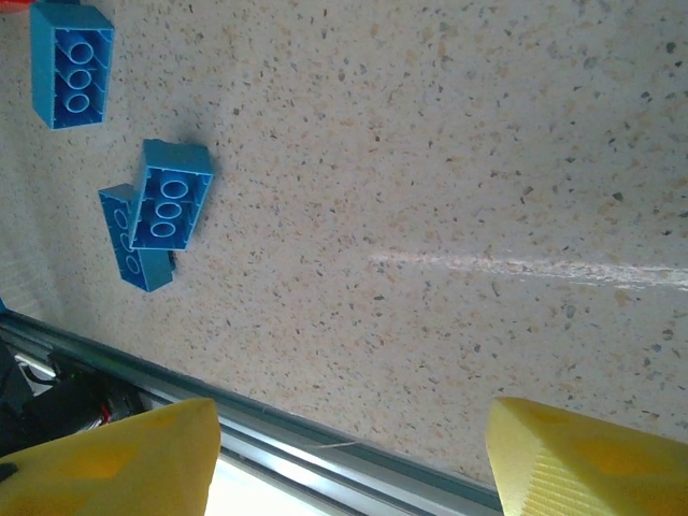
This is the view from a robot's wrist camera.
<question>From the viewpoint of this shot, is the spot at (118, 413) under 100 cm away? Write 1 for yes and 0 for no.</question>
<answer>1</answer>
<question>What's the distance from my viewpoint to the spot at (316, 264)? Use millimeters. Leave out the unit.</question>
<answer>210</answer>
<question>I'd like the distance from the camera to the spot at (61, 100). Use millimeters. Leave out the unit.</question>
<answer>237</answer>
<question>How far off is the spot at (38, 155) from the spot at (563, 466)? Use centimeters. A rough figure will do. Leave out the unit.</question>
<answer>41</answer>
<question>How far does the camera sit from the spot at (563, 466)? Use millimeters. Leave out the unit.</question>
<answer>62</answer>
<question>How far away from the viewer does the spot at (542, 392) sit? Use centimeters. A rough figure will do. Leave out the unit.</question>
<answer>17</answer>
